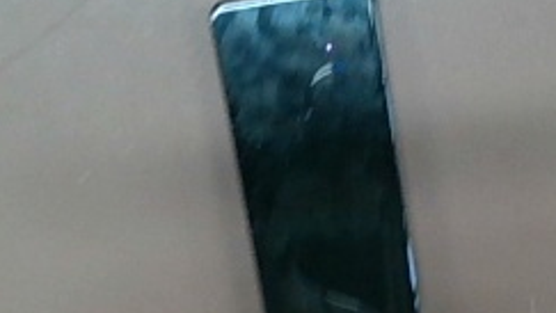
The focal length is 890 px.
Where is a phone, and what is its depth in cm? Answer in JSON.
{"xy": [305, 76], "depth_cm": 38.1}
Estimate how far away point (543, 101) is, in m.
0.390
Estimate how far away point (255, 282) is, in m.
0.411
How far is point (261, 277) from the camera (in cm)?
40.7
